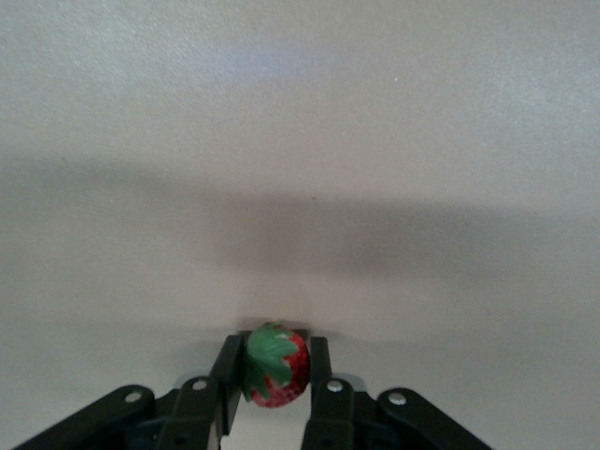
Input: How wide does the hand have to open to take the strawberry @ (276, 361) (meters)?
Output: 0.025 meters
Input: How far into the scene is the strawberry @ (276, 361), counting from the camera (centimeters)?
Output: 13.6 centimeters
